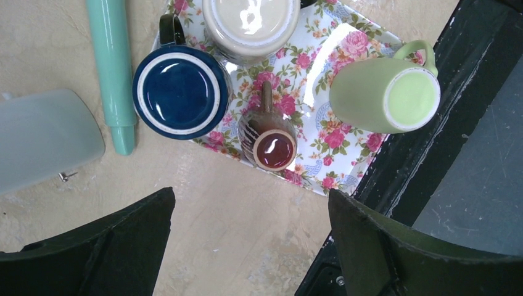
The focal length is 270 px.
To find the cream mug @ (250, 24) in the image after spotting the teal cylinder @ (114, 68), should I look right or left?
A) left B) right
B) right
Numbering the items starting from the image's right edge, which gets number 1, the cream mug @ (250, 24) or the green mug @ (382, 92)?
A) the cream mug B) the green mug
B) the green mug
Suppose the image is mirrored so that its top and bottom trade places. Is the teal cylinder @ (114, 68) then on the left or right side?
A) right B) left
B) left
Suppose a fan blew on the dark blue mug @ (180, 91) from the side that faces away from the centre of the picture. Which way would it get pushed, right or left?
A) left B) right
B) right
